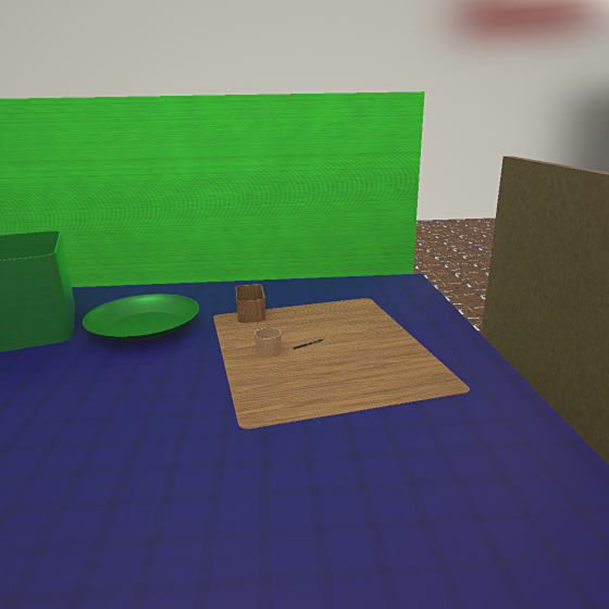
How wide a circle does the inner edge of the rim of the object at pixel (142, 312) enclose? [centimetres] approx. 21.6 centimeters
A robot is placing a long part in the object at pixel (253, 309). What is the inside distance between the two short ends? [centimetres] approx. 9.4 centimeters
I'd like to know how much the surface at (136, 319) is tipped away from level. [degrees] approx. 1°
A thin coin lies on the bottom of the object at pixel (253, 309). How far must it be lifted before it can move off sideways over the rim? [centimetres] approx. 4.5 centimeters
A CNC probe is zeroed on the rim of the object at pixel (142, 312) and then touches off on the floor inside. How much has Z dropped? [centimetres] approx. 2.7 centimeters
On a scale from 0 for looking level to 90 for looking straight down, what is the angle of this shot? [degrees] approx. 21°
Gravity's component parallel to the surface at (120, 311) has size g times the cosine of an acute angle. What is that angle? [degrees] approx. 60°
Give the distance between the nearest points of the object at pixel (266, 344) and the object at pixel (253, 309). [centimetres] approx. 11.9 centimeters
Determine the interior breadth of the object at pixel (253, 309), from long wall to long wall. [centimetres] approx. 5.3 centimeters
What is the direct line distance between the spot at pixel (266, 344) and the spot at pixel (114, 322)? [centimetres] approx. 36.2 centimeters
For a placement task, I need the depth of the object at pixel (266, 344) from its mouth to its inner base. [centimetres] approx. 3.4 centimeters
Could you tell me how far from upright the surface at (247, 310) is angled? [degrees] approx. 0°
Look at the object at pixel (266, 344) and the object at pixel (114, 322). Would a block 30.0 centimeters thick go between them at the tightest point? no
